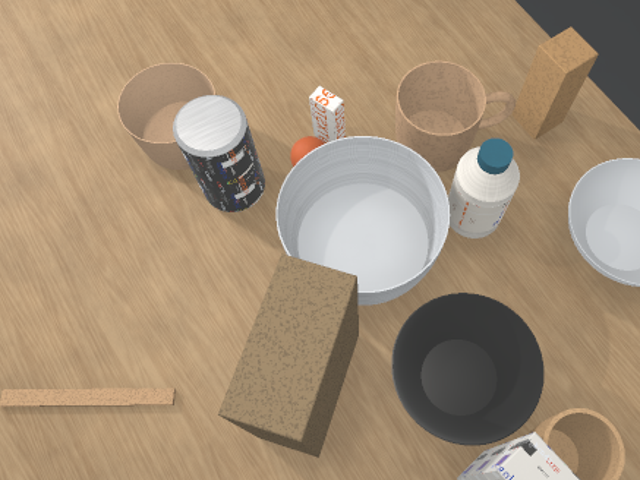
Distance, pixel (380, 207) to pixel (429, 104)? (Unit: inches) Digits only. 5.4
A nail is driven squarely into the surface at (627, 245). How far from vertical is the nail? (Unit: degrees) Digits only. 0
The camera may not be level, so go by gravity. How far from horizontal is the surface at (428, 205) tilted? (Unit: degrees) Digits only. 78
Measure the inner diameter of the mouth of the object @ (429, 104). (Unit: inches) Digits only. 3.4
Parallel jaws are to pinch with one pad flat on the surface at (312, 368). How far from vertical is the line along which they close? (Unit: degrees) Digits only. 0
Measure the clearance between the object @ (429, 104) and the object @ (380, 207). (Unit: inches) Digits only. 0.8
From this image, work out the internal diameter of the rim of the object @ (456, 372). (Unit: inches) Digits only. 5.2
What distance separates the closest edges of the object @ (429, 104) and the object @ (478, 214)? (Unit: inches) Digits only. 0.9
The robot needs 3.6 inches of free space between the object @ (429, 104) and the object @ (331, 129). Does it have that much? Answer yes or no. No.
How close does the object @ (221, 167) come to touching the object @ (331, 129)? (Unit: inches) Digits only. 2.9
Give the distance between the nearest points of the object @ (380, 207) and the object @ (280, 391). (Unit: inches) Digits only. 0.6
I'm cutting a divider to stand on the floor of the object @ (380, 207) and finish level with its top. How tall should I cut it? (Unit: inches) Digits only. 2.9
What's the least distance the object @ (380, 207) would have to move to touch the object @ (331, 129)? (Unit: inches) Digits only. 1.4
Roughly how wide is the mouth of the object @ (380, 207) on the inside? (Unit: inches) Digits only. 6.3
